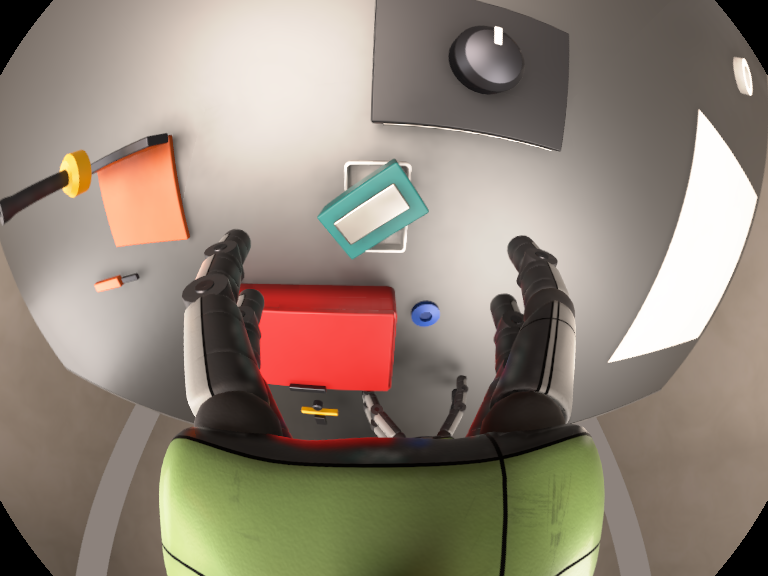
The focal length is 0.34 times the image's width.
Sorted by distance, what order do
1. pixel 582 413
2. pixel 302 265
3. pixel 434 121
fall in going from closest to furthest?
pixel 434 121
pixel 302 265
pixel 582 413

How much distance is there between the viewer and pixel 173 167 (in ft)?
0.685

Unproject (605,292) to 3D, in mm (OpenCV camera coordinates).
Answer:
(356, 7, 321)

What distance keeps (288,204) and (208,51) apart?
20.3 cm

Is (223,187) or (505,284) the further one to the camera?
(505,284)

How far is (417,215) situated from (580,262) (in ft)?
0.840

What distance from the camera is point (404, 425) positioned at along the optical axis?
500mm

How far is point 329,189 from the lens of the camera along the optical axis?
245 mm

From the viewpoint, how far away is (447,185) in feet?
0.799

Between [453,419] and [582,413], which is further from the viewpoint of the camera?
[582,413]

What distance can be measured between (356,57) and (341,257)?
0.208 m

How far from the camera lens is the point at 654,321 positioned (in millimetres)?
363

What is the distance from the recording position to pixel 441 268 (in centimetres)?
29.6

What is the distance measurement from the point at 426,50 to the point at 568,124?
0.566 ft

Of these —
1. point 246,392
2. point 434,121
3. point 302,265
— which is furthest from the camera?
point 302,265

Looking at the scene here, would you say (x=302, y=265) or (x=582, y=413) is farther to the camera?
(x=582, y=413)

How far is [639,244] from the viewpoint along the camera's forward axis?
27.2cm

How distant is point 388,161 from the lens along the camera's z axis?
221 millimetres

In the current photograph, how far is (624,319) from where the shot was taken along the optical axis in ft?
1.174

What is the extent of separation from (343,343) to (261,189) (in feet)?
0.608

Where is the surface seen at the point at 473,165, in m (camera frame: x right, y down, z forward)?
(0.088, -0.121, 0.231)

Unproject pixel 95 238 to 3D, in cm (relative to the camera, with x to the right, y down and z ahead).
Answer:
(-48.5, -8.3, 24.6)

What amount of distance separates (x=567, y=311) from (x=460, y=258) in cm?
22.8
